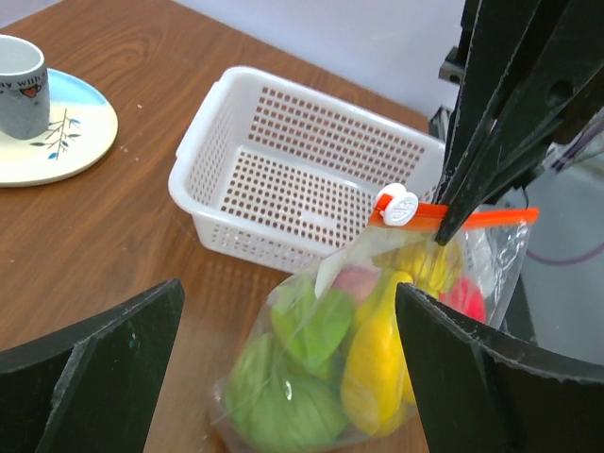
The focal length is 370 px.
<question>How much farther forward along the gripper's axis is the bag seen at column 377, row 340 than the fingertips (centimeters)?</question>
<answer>About 1.3 cm</answer>
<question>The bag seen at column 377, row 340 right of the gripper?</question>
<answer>Yes</answer>
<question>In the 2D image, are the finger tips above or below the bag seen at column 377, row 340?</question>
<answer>Above</answer>
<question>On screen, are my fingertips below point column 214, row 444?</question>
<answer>No</answer>
